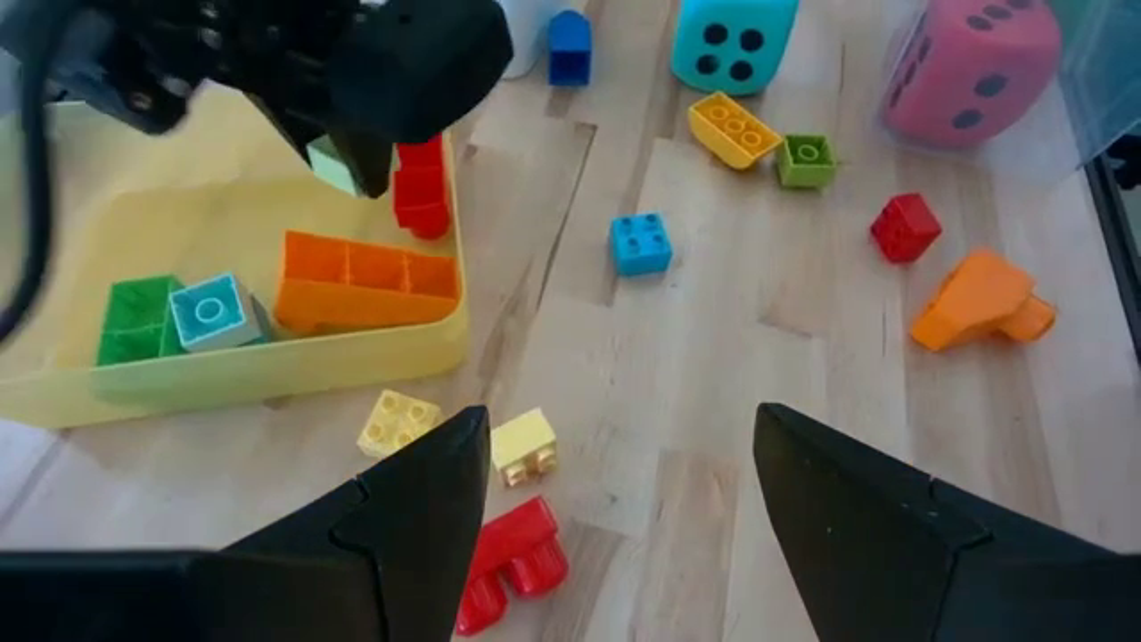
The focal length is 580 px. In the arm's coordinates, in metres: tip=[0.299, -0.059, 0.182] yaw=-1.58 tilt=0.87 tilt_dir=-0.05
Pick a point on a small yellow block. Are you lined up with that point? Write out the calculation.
Small yellow block: at (525, 457)
Going straight down, the gripper lands at: (579, 567)
Offset right in the picture: about -0.028 m
Offset up in the picture: about 0.047 m
Picture right, in the arm's axes = (cos(yaw), sin(yaw)) = (cos(-1.58), sin(-1.58)) = (-0.009, -1.000)
Picture up, in the arm's axes = (-sin(yaw), cos(yaw)) = (1.000, -0.009)
Move = offset right * picture right + offset up * picture up = -0.028 * (-0.009, -1.000) + 0.047 * (1.000, -0.009) = (0.047, 0.028) m
Goal = tip + move = (0.299, -0.059) + (0.047, 0.028) = (0.346, -0.031) m
Length of the move = sqrt(0.047^2 + 0.028^2) = 0.055 m
Lined up (within 0.02 m)? 0.055 >= 0.02, so no
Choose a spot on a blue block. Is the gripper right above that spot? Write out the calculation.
Blue block: at (639, 239)
Going straight down, the gripper lands at: (579, 567)
Offset right in the picture: about 0.036 m
Offset up in the picture: about 0.186 m
Picture right, in the arm's axes = (cos(yaw), sin(yaw)) = (cos(-1.58), sin(-1.58)) = (-0.009, -1.000)
Picture up, in the arm's axes = (-sin(yaw), cos(yaw)) = (1.000, -0.009)
Move = offset right * picture right + offset up * picture up = 0.036 * (-0.009, -1.000) + 0.186 * (1.000, -0.009) = (0.186, -0.038) m
Goal = tip + move = (0.299, -0.059) + (0.186, -0.038) = (0.485, -0.097) m
Length of the move = sqrt(0.186^2 + (-0.038)^2) = 0.190 m
Lined up (within 0.02 m)? 0.190 >= 0.02, so no
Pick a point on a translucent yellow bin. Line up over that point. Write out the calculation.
Translucent yellow bin: at (200, 229)
Going straight down, the gripper lands at: (579, 567)
Offset right in the picture: about -0.250 m
Offset up in the picture: about 0.206 m
Picture right, in the arm's axes = (cos(yaw), sin(yaw)) = (cos(-1.58), sin(-1.58)) = (-0.009, -1.000)
Picture up, in the arm's axes = (-sin(yaw), cos(yaw)) = (1.000, -0.009)
Move = offset right * picture right + offset up * picture up = -0.250 * (-0.009, -1.000) + 0.206 * (1.000, -0.009) = (0.208, 0.248) m
Goal = tip + move = (0.299, -0.059) + (0.208, 0.248) = (0.507, 0.189) m
Length of the move = sqrt(0.208^2 + 0.248^2) = 0.324 m
Lined up before the move (within 0.02 m)? 0.324 >= 0.02, so no
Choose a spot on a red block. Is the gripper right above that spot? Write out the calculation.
Red block: at (904, 229)
Going straight down, the gripper lands at: (579, 567)
Offset right in the picture: about 0.204 m
Offset up in the picture: about 0.195 m
Picture right, in the arm's axes = (cos(yaw), sin(yaw)) = (cos(-1.58), sin(-1.58)) = (-0.009, -1.000)
Picture up, in the arm's axes = (-sin(yaw), cos(yaw)) = (1.000, -0.009)
Move = offset right * picture right + offset up * picture up = 0.204 * (-0.009, -1.000) + 0.195 * (1.000, -0.009) = (0.193, -0.206) m
Goal = tip + move = (0.299, -0.059) + (0.193, -0.206) = (0.492, -0.265) m
Length of the move = sqrt(0.193^2 + (-0.206)^2) = 0.282 m
Lined up (within 0.02 m)? 0.282 >= 0.02, so no
